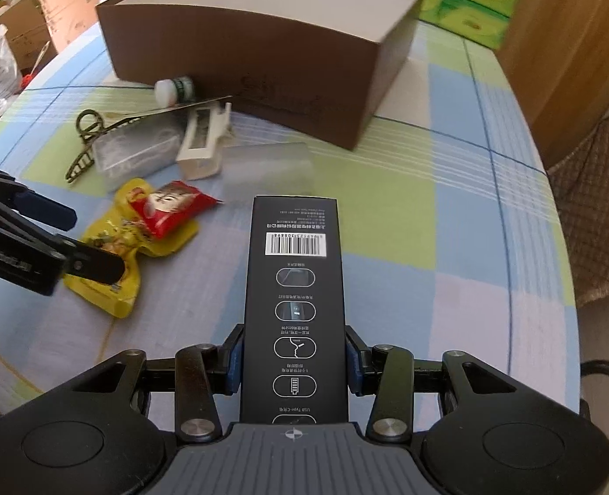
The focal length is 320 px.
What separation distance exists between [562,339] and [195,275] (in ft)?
1.040

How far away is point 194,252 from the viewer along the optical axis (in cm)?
23.8

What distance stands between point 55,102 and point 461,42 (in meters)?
0.684

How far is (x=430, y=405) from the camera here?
187 millimetres

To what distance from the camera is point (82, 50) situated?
0.403 metres

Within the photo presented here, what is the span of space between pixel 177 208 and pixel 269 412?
167 mm

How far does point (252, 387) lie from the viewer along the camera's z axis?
0.345 ft

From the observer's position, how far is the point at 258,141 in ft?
0.991

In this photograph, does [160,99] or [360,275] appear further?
[160,99]

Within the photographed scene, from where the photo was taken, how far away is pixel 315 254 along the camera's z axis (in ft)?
0.440

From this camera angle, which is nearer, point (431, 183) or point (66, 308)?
point (66, 308)

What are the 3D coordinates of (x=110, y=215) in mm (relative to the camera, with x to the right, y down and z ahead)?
(-160, -28, 235)

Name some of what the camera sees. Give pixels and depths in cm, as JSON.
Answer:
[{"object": "black box", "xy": [294, 285], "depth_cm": 12.7}]

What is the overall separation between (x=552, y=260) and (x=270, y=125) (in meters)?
0.317

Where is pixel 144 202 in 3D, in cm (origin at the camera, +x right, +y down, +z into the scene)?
(-11.6, -3.3, 21.6)

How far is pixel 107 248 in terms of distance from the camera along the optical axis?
20.7 cm

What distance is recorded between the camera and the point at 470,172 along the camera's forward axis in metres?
0.303

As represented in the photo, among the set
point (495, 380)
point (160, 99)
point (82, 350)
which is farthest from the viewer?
point (160, 99)
